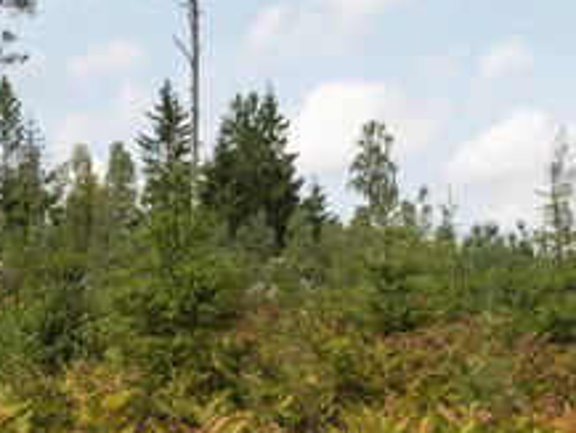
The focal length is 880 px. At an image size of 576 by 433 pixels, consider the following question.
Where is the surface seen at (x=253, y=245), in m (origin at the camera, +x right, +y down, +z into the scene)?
(-0.96, 0.80, 23.58)

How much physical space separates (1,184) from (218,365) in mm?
34097

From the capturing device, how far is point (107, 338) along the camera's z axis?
9.27 meters

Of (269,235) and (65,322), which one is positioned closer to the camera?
(65,322)

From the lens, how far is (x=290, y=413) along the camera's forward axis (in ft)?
27.2

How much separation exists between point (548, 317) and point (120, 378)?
6.99 m

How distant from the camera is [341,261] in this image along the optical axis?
65.4ft

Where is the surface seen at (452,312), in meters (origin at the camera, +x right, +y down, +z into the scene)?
(2.54, 1.50, 13.91)

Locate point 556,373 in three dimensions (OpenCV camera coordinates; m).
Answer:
(2.89, 1.71, 9.79)

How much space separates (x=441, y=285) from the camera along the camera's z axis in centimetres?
1442

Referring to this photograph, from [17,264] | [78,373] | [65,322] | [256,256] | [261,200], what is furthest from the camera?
[261,200]

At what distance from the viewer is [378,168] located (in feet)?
159

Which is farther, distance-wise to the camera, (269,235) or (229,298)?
(269,235)

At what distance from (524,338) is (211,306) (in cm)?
460

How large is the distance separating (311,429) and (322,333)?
97.9 inches

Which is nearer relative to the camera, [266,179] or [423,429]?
[423,429]

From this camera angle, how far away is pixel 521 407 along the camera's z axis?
8.22 meters

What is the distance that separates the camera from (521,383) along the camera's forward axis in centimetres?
912

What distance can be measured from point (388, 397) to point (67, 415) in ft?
10.4

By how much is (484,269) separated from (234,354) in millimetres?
9774

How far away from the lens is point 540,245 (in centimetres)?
1910

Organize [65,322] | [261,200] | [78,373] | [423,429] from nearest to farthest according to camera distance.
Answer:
1. [423,429]
2. [78,373]
3. [65,322]
4. [261,200]

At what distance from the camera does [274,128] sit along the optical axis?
1616 inches
